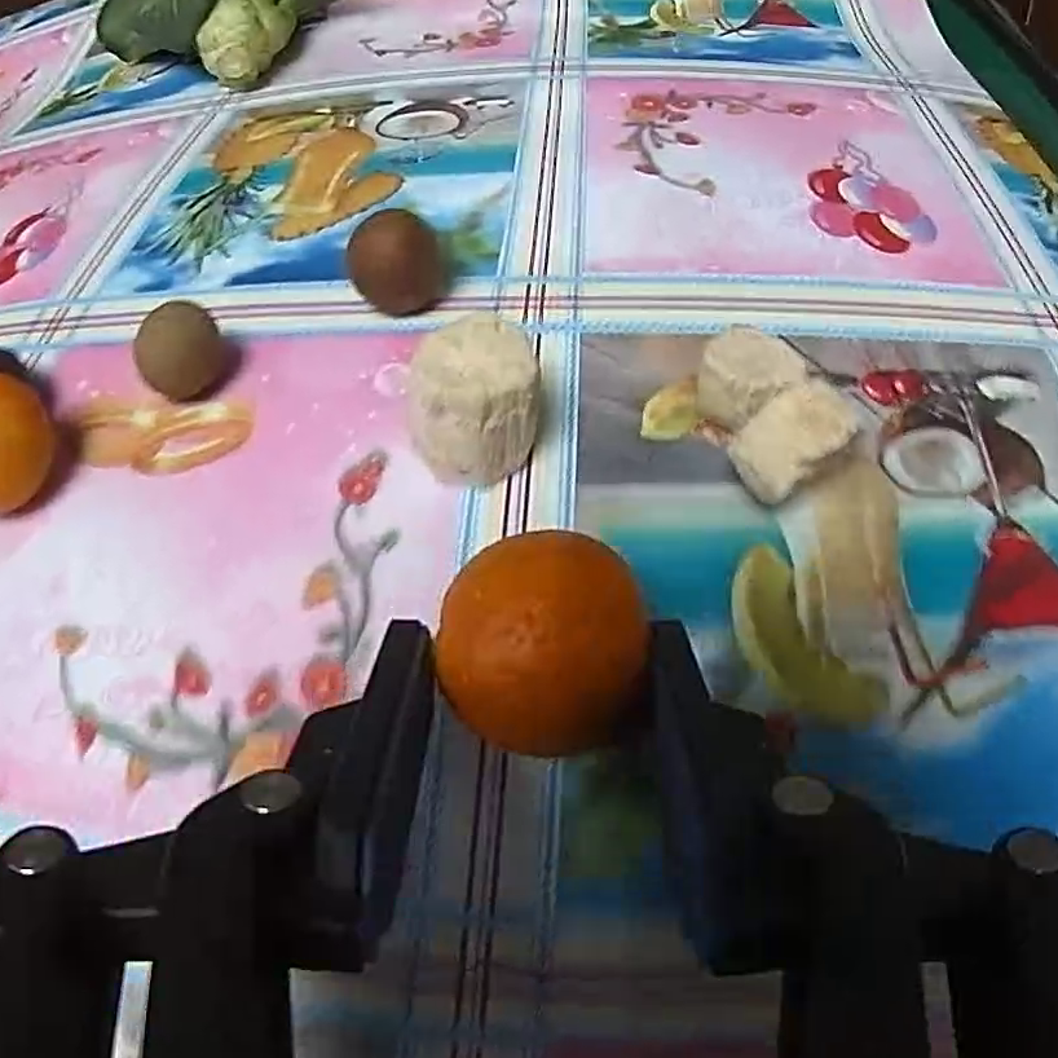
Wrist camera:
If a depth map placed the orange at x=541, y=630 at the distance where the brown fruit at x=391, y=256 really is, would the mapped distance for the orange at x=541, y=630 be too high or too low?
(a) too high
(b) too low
(a) too high
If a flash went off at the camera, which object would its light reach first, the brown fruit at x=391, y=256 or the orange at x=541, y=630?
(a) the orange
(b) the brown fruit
(a) the orange
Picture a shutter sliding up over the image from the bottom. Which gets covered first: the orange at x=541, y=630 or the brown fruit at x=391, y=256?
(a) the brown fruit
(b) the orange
(b) the orange
